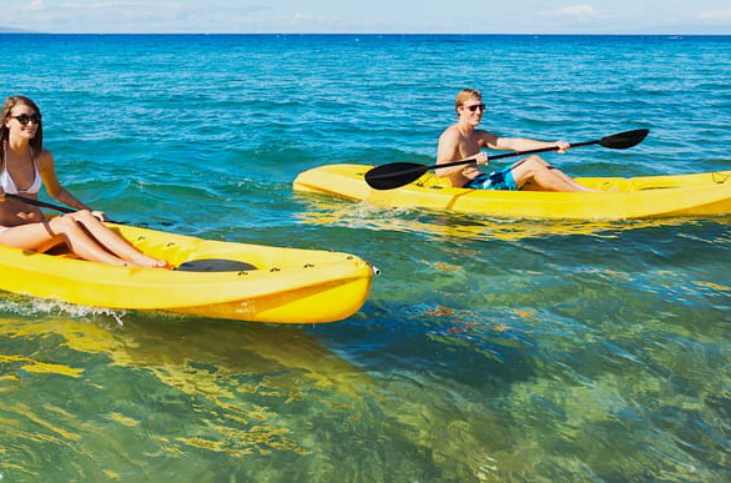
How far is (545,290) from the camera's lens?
220 inches

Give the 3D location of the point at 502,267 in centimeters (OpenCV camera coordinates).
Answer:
(114, 21, 609)

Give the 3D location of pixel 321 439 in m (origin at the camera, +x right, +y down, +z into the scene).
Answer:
(-0.22, 0.97, 3.64)

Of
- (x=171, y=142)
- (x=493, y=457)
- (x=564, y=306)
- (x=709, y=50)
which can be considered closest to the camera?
(x=493, y=457)

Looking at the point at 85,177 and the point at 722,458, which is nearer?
the point at 722,458

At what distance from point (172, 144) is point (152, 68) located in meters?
25.5

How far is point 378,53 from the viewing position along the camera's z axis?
2289 inches

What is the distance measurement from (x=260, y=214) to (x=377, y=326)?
347cm

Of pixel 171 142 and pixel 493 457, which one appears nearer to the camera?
pixel 493 457

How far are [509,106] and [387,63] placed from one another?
80.5ft

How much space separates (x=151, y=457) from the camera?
3499 millimetres

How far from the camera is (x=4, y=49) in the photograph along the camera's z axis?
59547mm

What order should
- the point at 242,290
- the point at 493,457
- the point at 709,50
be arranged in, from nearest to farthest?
the point at 493,457 < the point at 242,290 < the point at 709,50

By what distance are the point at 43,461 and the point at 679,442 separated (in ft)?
9.95

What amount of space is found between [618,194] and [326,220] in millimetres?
3005

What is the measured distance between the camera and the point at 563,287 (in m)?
5.63

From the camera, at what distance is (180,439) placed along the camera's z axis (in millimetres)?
3631

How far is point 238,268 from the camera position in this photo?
188 inches

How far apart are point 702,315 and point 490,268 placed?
1.65 m

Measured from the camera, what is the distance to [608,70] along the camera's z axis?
34.5 meters

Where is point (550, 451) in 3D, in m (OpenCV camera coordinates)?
(0.89, 1.00, 3.55)

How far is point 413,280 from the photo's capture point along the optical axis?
5817 mm

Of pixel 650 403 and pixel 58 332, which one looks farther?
pixel 58 332
